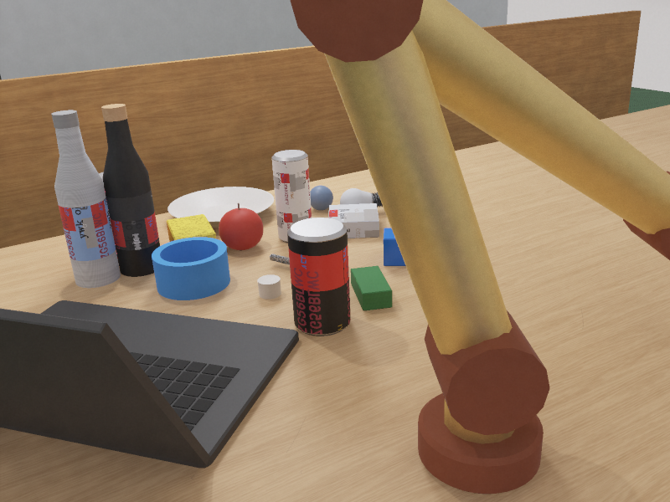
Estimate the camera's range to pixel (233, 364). 68.7 cm
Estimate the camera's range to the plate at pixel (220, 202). 118.3 cm
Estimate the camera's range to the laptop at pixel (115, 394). 48.1 cm
